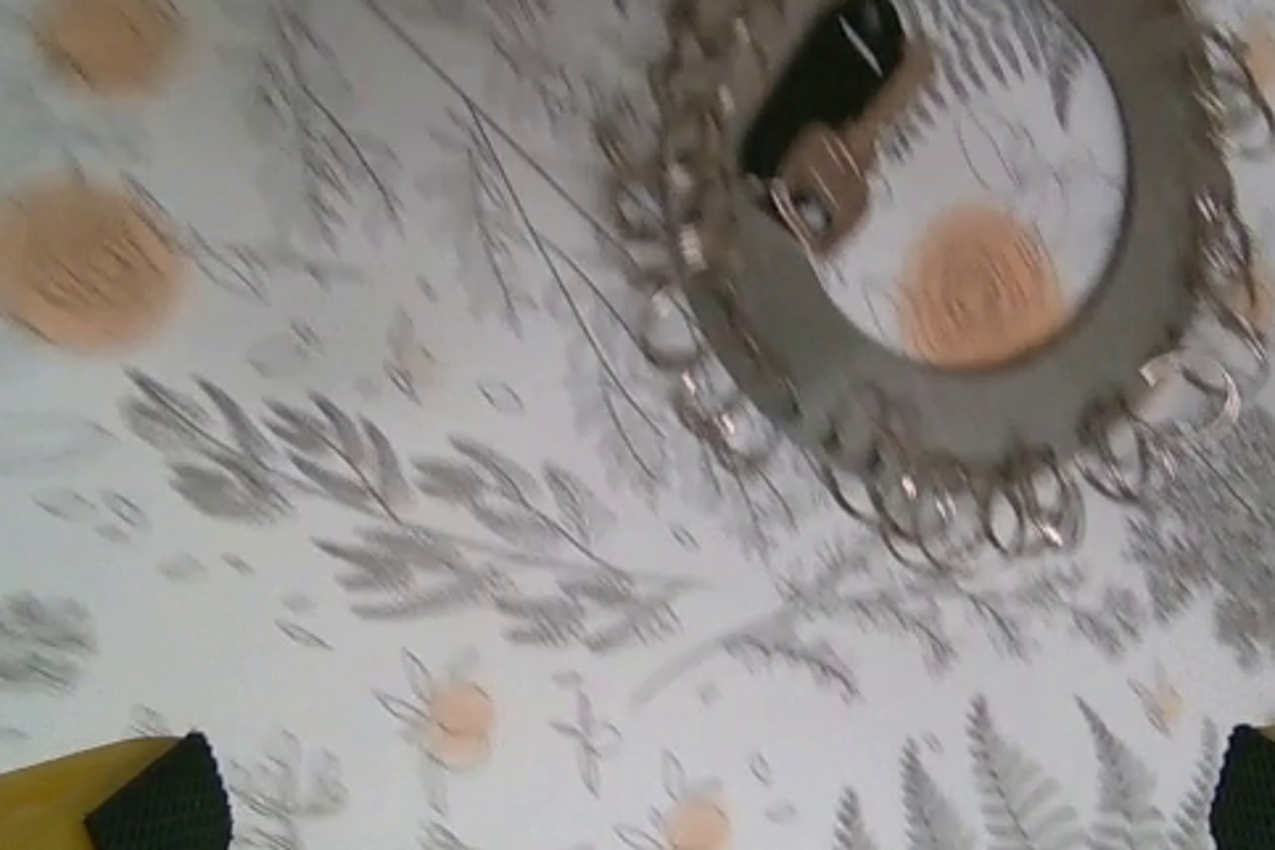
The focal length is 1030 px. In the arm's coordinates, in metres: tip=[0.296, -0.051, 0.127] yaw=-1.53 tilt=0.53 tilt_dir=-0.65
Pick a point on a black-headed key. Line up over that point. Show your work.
Black-headed key: at (822, 72)
Where the gripper would land: (514, 554)
Gap right in the image ~ 0.064 m
Gap up in the image ~ 0.095 m
Image right, in the arm's axes = (cos(yaw), sin(yaw)) = (cos(-1.53), sin(-1.53)) = (0.041, -0.999)
Image up, in the arm's axes = (-sin(yaw), cos(yaw)) = (0.999, 0.041)
Move = gap right * image right + gap up * image up = 0.064 * (0.041, -0.999) + 0.095 * (0.999, 0.041) = (0.098, -0.060) m
New position = tip + move = (0.296, -0.051) + (0.098, -0.060) = (0.394, -0.111) m
Distance to move = sqrt(0.098**2 + (-0.060)**2) = 0.115 m
Lined up before moving (within 0.02 m)? 0.115 >= 0.02, so no
